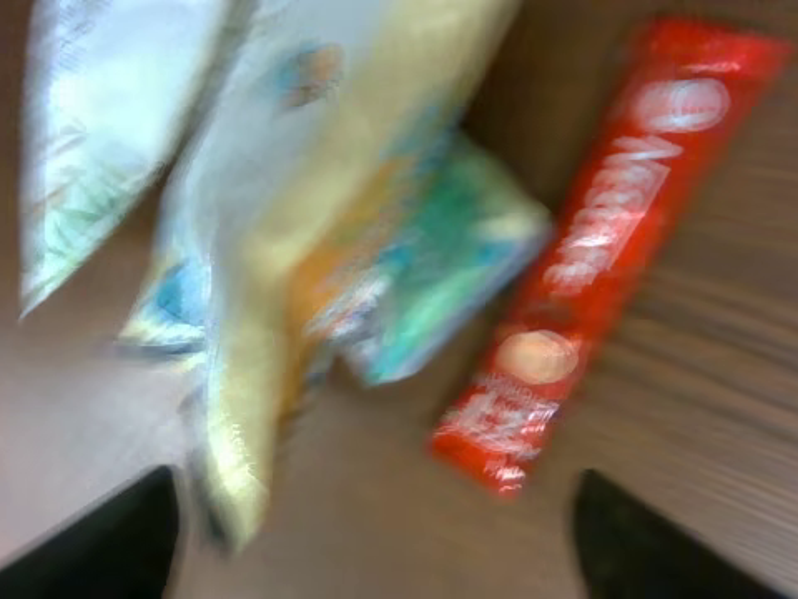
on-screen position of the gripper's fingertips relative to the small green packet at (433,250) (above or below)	below
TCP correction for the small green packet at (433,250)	18 millimeters right / 14 millimeters up
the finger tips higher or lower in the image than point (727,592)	higher
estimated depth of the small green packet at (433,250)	170 millimeters
